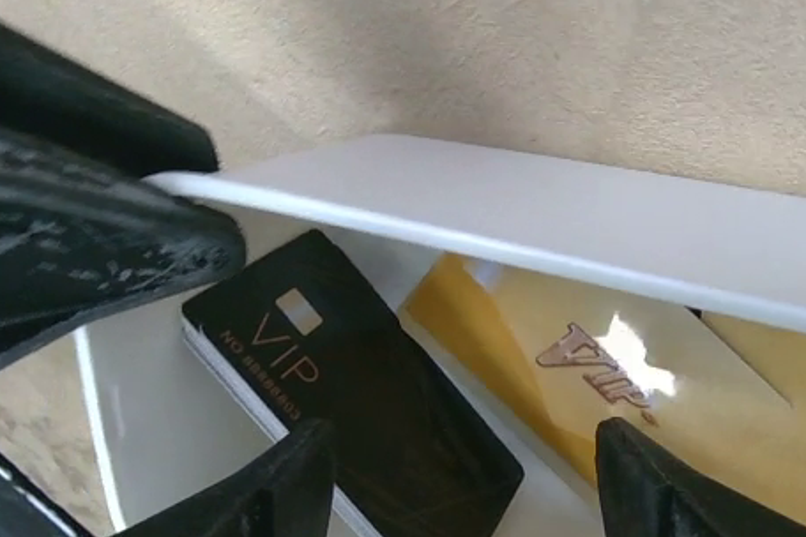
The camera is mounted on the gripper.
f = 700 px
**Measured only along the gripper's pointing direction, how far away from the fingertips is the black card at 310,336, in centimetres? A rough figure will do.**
Moving straight along its axis, the tool tip reaches the level of the black card at 310,336 after 2 cm.

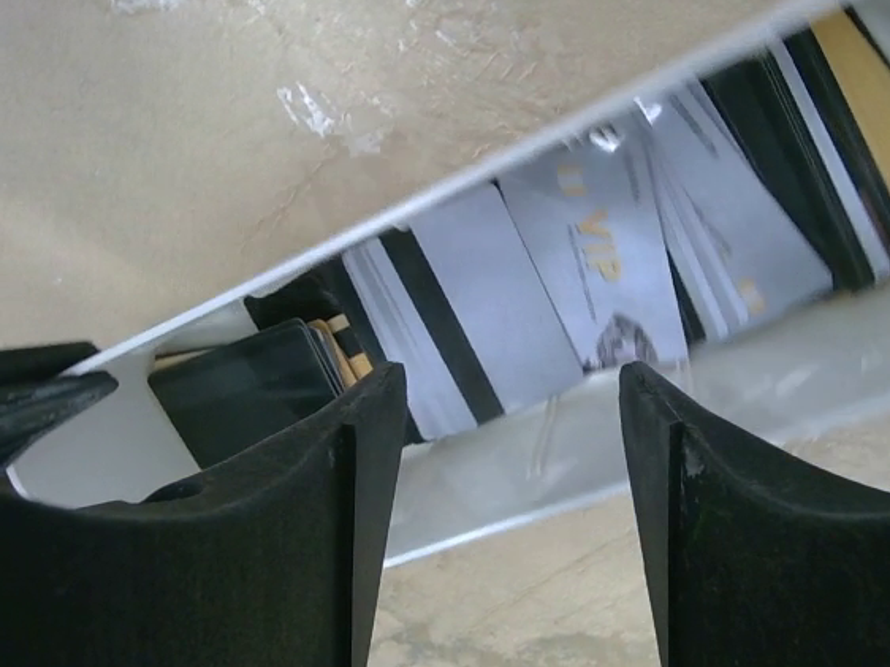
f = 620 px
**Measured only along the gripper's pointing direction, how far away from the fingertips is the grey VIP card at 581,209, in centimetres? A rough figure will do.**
Moving straight along its axis, the tool tip reaches the level of the grey VIP card at 581,209 after 9 cm.

